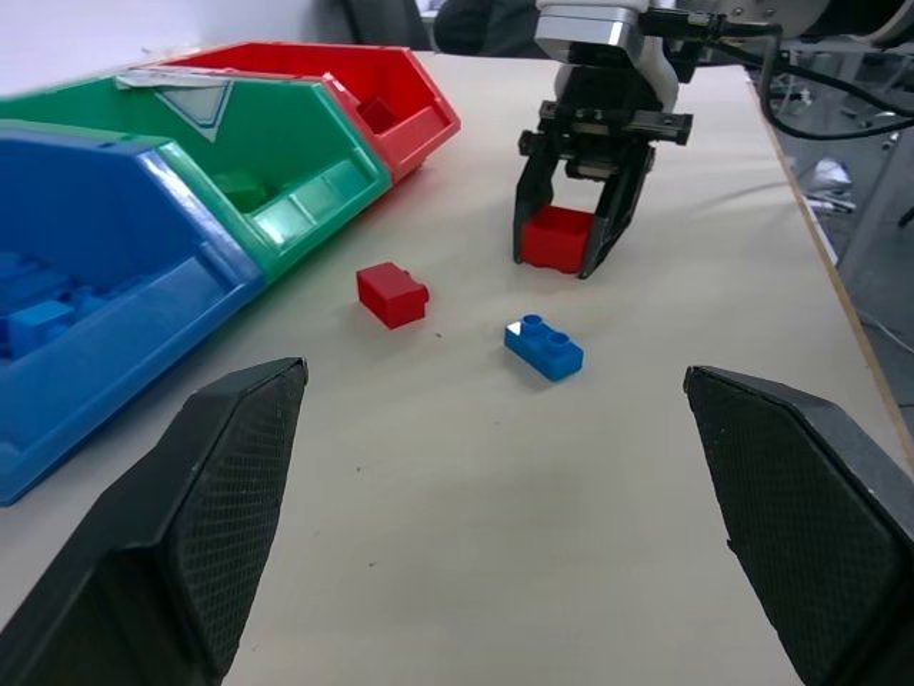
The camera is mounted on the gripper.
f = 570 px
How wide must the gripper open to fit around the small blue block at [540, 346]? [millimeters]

Roughly 16mm.

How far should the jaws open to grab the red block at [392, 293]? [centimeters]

Roughly 2cm.

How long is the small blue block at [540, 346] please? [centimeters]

Roughly 3cm.

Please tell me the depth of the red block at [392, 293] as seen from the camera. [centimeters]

Roughly 24cm.

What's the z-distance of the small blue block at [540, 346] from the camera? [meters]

Roughly 0.22m.

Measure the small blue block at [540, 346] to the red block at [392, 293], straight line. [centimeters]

Roughly 7cm.

